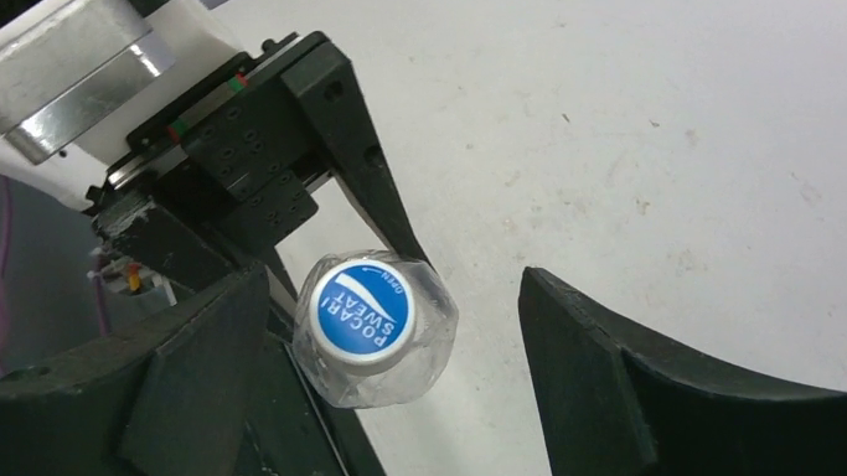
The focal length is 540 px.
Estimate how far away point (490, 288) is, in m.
0.538
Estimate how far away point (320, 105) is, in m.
0.180
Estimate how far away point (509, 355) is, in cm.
51.2
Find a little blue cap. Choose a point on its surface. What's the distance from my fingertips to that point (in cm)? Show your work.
Where the fingertips would meet: at (391, 272), depth ≈ 14.9 cm
Little blue cap: at (361, 303), depth ≈ 14.4 cm
Ahead = object depth - fingertip depth = 14.4 - 14.9 = -0.5 cm
Right of the fingertips ≈ -0.8 cm
Down from the fingertips ≈ 0.8 cm
Distance = √(ahead² + right² + down²) = √((-0.5)² + (-0.8)² + 0.8²) = 1.2 cm
